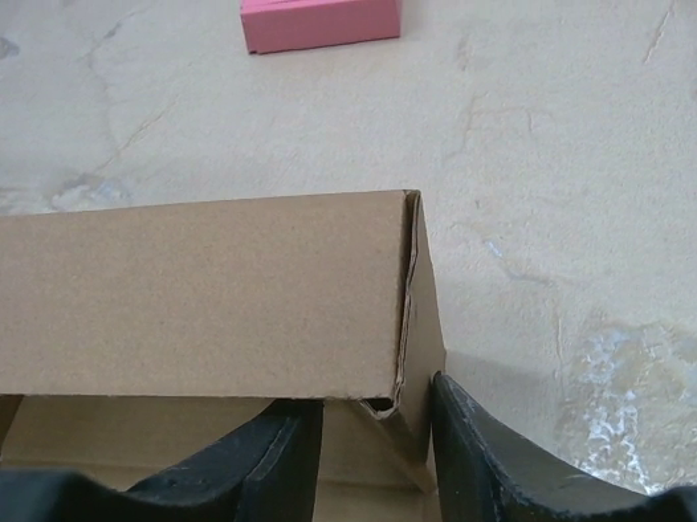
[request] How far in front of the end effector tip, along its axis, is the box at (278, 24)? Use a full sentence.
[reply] For the fingertips to be even with the box at (278, 24), the arm must advance 0.210 metres.
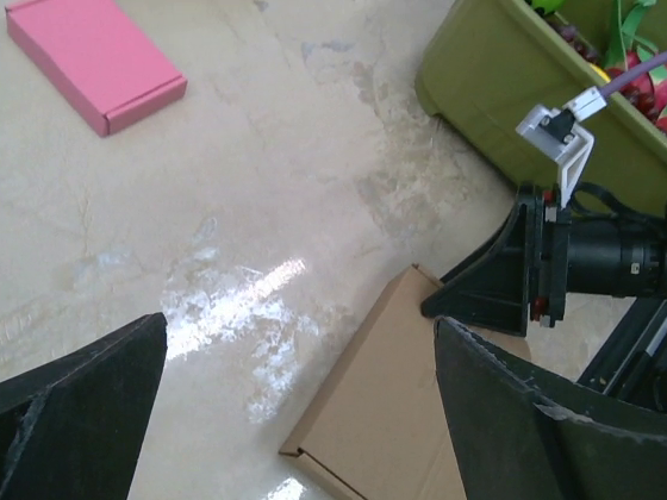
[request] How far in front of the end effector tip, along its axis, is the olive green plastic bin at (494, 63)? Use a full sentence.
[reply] For the fingertips to be even with the olive green plastic bin at (494, 63), the arm must advance 0.334 metres.
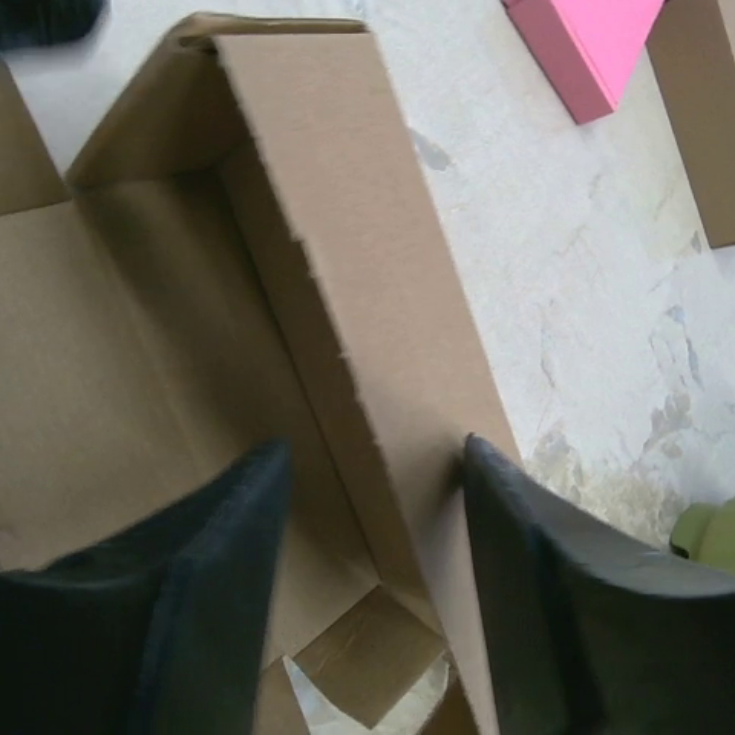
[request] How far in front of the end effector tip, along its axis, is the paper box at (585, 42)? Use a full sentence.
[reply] For the fingertips to be even with the paper box at (585, 42), the arm must advance 0.269 metres.
